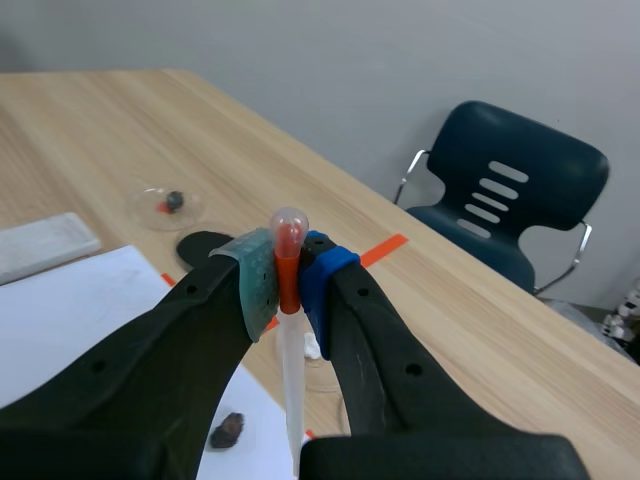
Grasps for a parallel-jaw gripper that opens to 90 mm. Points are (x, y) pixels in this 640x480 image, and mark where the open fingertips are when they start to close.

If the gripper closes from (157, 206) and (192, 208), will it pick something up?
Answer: Yes

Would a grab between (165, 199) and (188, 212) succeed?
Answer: Yes

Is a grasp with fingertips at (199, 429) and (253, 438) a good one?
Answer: Yes

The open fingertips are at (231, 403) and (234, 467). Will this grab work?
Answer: Yes

